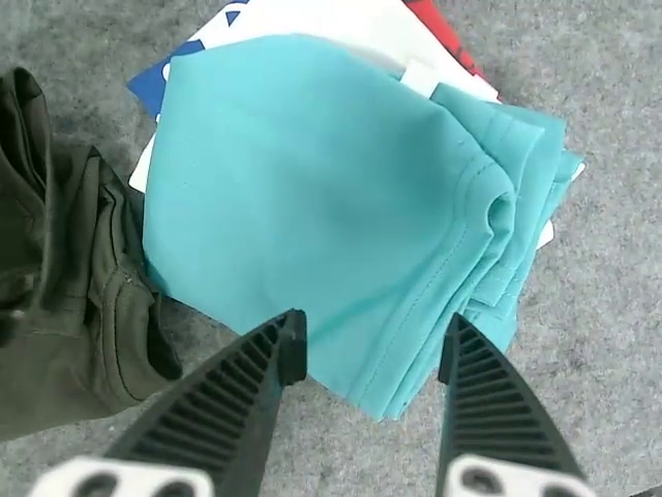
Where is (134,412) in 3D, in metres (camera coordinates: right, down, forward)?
(-0.109, 0.086, 0.247)

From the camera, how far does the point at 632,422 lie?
0.313 metres

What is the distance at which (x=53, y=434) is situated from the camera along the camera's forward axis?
23.8cm

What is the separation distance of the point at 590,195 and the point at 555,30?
4.19 inches

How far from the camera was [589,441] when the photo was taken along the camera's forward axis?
1.005ft

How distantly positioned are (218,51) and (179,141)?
0.039m

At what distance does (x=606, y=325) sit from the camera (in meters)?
0.308

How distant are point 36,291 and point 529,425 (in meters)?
0.204

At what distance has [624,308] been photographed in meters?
0.311

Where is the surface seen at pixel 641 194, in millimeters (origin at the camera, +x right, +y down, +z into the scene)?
(200, -36, 312)

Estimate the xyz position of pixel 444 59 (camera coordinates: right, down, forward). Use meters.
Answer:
(0.043, -0.079, 0.196)

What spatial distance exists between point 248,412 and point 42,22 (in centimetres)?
24.3

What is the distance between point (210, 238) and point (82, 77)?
0.115 metres

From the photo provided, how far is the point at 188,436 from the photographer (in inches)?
3.33

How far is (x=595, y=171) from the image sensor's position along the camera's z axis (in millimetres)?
304

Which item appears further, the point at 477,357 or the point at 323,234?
the point at 323,234

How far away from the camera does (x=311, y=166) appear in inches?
7.45

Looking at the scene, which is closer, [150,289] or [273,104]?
[273,104]

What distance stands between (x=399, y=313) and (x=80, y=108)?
0.625ft

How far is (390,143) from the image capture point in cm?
18.6

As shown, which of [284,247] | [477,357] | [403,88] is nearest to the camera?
[477,357]

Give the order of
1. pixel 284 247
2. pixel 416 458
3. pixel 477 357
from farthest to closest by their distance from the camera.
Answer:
pixel 416 458 > pixel 284 247 > pixel 477 357

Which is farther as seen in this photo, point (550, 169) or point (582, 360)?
point (582, 360)
